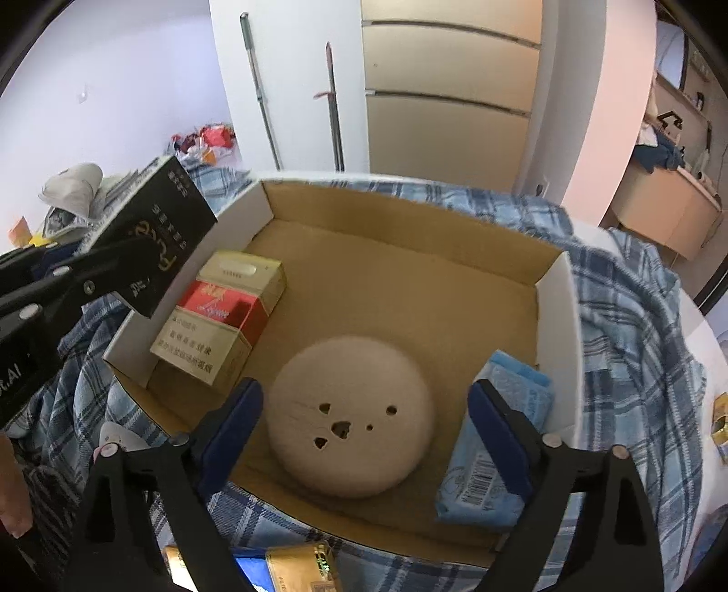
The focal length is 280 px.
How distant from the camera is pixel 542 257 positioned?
16.2 cm

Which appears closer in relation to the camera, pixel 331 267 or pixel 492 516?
pixel 492 516

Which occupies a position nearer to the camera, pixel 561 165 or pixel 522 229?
pixel 522 229

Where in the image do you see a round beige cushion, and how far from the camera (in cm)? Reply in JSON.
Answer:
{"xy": [348, 414], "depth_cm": 12.2}

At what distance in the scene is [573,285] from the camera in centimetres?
13.2

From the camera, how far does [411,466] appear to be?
0.357 ft

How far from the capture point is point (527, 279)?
0.18 m

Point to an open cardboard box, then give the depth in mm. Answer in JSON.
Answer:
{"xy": [553, 291], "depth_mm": 151}

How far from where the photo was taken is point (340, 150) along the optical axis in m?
1.06

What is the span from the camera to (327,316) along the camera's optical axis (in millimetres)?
172

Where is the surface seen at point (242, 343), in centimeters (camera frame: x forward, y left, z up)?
(14.7, 6.8, -2.2)

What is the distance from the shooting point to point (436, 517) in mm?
101

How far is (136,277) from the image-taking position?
0.09m

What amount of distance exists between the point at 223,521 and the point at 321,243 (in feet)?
0.66

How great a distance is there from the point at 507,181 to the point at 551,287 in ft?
2.80

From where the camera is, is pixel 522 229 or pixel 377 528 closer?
pixel 377 528

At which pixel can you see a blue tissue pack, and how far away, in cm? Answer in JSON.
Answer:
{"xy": [466, 472], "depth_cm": 9.4}

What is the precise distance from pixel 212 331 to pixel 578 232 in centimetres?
34.3

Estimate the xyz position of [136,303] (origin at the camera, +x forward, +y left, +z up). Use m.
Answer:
(0.093, 0.099, 0.000)

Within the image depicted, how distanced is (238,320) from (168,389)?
0.231 feet
